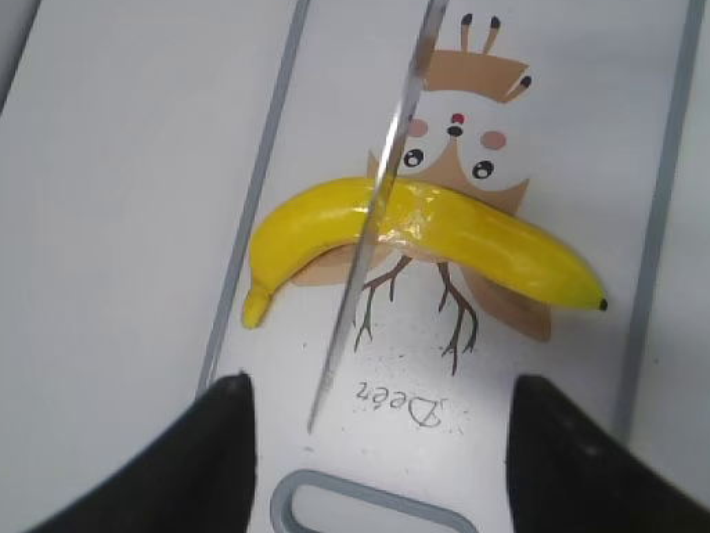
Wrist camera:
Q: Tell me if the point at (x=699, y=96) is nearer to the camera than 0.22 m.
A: Nope.
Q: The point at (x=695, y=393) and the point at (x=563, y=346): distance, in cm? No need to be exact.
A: 7 cm.
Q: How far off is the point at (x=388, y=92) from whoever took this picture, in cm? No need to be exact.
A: 38 cm.
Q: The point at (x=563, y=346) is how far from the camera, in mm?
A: 344 mm.
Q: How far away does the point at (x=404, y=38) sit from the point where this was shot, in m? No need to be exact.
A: 0.38 m.
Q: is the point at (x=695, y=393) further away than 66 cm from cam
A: Nope.
